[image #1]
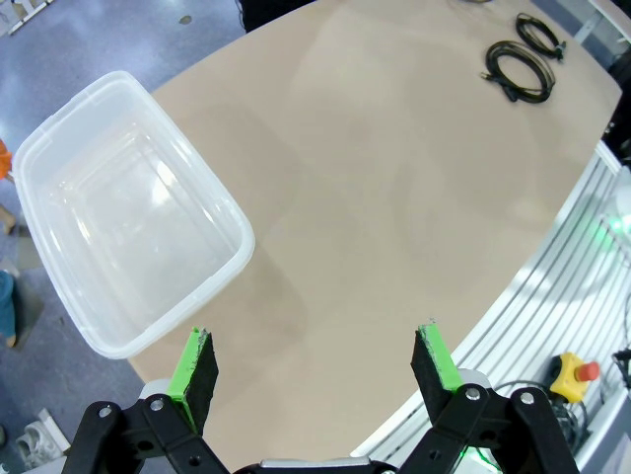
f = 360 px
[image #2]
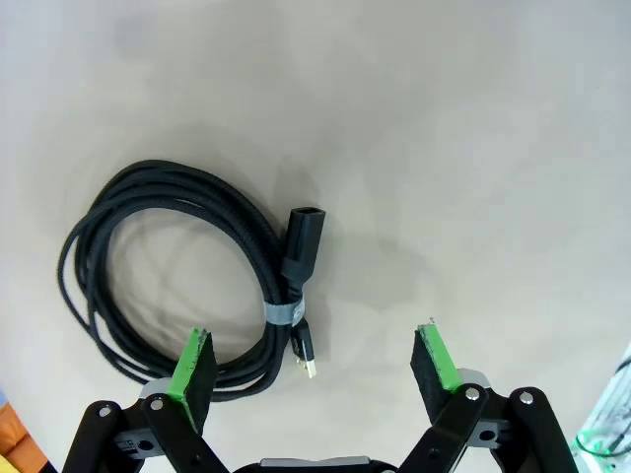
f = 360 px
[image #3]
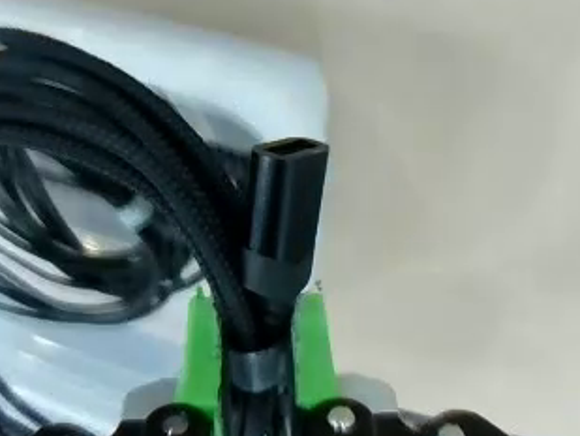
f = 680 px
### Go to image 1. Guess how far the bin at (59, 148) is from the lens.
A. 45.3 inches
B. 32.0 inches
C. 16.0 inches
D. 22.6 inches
C

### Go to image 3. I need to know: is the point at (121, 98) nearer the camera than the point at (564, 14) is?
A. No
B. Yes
B

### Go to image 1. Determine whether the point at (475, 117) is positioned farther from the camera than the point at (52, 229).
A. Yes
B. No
A

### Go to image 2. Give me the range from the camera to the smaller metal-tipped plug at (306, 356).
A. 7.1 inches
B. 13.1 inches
A

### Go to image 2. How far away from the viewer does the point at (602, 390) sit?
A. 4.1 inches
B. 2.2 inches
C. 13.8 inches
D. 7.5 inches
D

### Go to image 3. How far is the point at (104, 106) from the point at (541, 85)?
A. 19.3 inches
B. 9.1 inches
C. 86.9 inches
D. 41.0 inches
B

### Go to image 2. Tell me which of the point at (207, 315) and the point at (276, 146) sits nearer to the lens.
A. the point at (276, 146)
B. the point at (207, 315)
A

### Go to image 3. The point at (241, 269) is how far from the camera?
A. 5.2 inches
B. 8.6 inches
A

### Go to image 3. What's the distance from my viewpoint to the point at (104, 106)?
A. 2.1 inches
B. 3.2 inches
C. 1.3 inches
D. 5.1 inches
D

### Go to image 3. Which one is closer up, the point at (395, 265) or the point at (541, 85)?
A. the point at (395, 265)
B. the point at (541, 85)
B

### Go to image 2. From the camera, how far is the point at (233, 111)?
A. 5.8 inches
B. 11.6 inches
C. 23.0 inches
A

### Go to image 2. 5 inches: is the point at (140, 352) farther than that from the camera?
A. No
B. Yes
B

